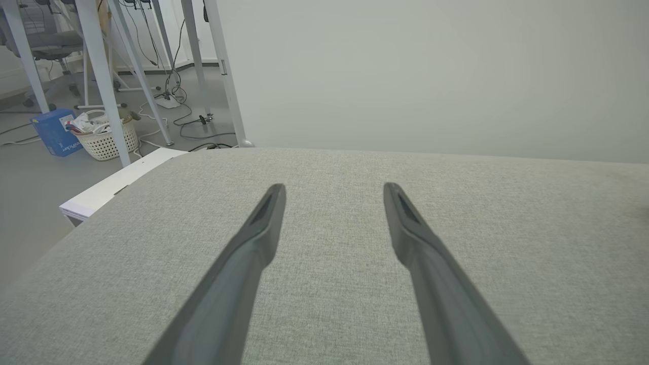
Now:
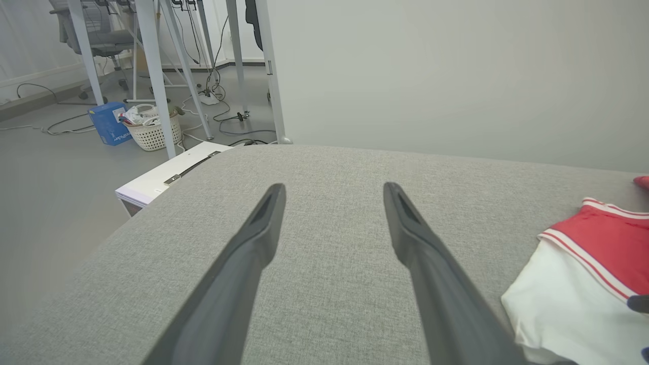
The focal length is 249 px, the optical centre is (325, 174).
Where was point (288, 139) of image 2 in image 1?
[249, 142]
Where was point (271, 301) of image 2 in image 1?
hidden
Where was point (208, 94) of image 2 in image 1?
[167, 97]
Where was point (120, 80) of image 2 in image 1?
[70, 85]
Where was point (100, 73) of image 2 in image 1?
[46, 78]
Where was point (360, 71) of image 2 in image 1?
[317, 70]
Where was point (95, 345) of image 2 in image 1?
out of view
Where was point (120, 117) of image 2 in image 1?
[68, 126]
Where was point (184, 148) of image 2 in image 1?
[141, 155]
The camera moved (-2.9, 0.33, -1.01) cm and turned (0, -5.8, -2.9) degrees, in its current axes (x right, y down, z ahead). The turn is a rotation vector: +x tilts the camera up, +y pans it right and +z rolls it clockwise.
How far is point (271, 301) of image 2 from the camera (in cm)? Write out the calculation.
In image 1: hidden, so can't triangulate
Depth by eye ≈ 19.9 cm
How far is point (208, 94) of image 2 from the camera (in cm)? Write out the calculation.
In image 1: (167, 97)
Lens distortion: small
With the camera's turn undone = (167, 97) rotated by (0, 5.8, 2.9) degrees = (204, 94)
Shift in x = 204 − 208 = -4 px, too small to triangulate
Depth by eye ≈ 187.8 cm
